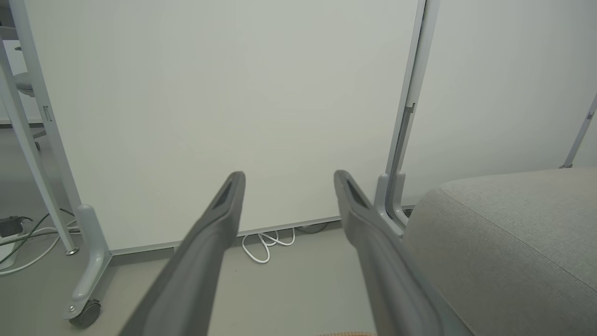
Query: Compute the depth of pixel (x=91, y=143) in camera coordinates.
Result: It's 0.551 meters away.
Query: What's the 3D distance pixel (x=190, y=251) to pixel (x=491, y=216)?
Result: That's roughly 0.582 meters.
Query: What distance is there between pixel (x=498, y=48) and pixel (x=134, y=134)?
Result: Estimated: 1.213 meters.
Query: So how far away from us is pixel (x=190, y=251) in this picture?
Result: Roughly 0.066 meters from the viewpoint.
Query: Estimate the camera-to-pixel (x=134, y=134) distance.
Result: Somewhere near 0.573 meters.
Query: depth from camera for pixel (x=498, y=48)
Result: Roughly 0.792 meters.
